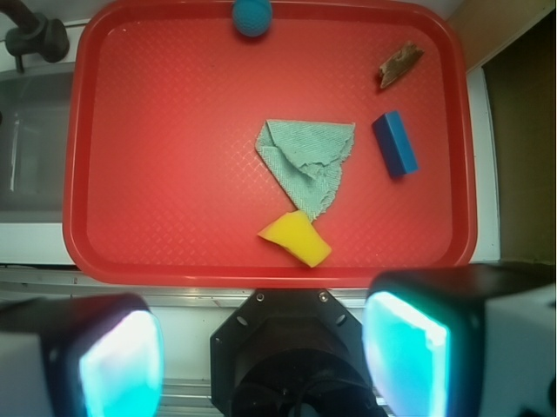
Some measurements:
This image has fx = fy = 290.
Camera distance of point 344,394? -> Point 344,394 sits about 17.1 centimeters away.
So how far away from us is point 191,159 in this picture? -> Roughly 28.8 centimeters.
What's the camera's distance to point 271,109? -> I'd estimate 29.3 centimeters.
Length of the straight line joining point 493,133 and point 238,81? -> It's about 28.5 centimeters.
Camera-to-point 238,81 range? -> It's roughly 29.5 centimeters from the lens.
